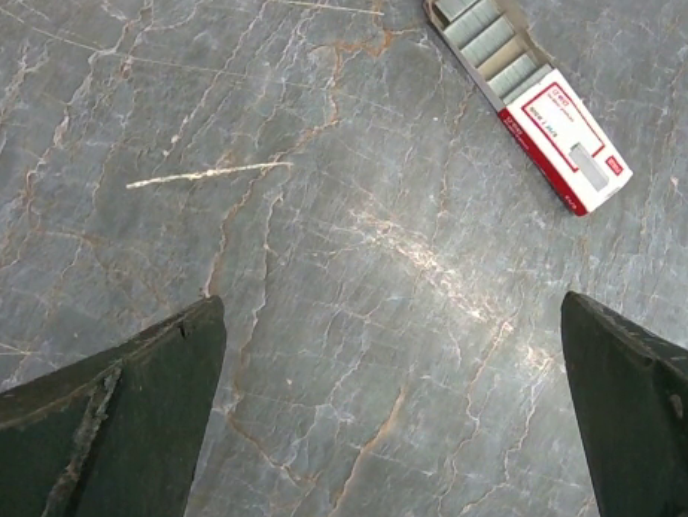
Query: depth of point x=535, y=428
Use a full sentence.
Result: Point x=535, y=428 lies at roughly 28.5 centimeters from the camera.
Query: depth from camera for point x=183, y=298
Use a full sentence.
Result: From the viewpoint of this photo, point x=183, y=298 is 25.3 centimeters away.
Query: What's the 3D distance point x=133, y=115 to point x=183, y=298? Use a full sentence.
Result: distance from point x=133, y=115 to point x=183, y=298 is roughly 8.0 centimeters
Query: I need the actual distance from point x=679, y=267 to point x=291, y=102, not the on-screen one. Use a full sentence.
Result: From point x=679, y=267 to point x=291, y=102 it is 23.1 centimeters.
